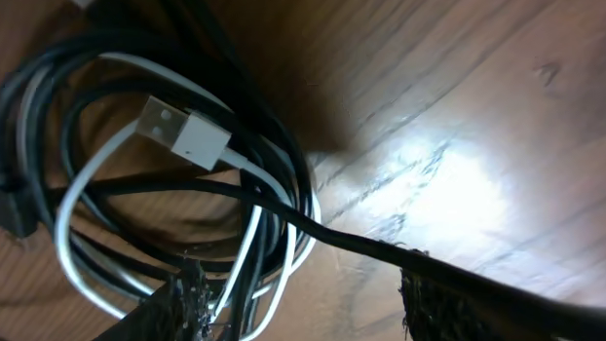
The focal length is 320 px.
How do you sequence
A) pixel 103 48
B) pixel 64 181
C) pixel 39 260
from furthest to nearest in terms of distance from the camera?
pixel 39 260, pixel 64 181, pixel 103 48

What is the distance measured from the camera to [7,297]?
15.4cm

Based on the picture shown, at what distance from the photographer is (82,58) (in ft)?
0.317

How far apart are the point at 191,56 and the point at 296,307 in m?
0.118

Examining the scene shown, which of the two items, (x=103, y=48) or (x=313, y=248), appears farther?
(x=313, y=248)

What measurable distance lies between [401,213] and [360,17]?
0.074m

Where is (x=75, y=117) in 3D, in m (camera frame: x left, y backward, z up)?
(0.079, -0.107, 0.018)

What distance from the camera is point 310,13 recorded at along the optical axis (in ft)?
0.317

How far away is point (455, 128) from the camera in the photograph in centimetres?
11.1

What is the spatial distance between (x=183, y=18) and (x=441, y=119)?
0.300ft

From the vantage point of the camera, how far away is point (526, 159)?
0.376ft

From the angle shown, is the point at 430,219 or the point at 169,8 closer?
the point at 169,8

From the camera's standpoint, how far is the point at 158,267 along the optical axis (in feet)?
0.457

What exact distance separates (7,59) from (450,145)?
0.513ft

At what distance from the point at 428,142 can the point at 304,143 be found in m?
0.044

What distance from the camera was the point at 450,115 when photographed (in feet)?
0.357

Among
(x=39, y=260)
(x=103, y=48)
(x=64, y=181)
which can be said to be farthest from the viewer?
(x=39, y=260)

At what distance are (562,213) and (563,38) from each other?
0.067 metres

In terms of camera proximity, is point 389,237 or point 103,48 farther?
point 389,237

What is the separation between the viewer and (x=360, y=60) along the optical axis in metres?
0.102

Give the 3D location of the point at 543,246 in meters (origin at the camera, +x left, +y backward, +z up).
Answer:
(-0.099, -0.131, -0.031)

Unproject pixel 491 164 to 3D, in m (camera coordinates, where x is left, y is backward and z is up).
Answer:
(-0.069, -0.116, 0.002)

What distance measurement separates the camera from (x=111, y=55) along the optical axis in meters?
0.096
